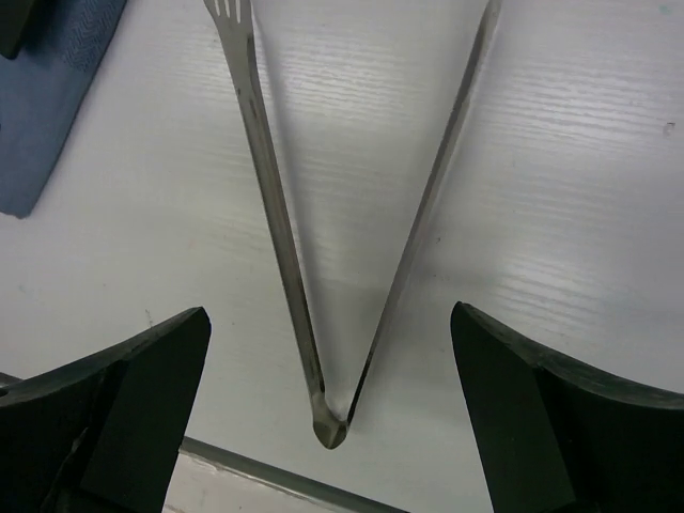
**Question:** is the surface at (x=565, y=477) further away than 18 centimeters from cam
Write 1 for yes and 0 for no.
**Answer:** 0

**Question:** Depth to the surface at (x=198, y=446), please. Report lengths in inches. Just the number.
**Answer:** 11.0

